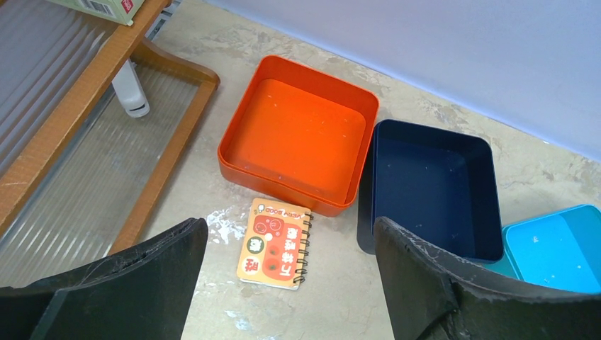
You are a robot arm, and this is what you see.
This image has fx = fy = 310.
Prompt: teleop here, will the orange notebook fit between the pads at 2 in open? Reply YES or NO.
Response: NO

